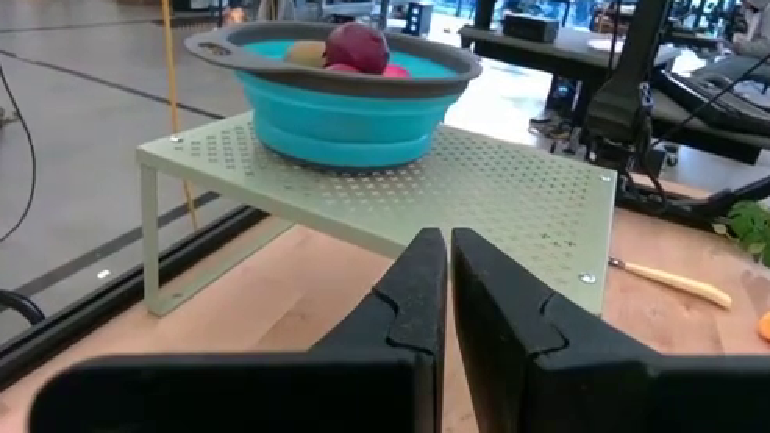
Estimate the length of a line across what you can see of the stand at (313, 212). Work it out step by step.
Physical span ~ 34.5 cm
Opposite edges: (143, 213), (613, 211)
Span in the image = sqrt((613 - 143)**2 + (213 - 211)**2) = 470 px
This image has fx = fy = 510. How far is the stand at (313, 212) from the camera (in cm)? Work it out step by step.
Distance = focal length * physical span / span in the image = 510 * 34.5 / 470 = 37.4 cm
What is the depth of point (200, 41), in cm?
32.8
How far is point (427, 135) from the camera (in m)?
0.376
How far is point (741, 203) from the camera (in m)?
0.669
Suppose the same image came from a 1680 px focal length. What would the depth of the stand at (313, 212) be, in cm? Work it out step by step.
Distance = focal length * physical span / span in the image = 1680 * 34.5 / 470 = 123.3 cm
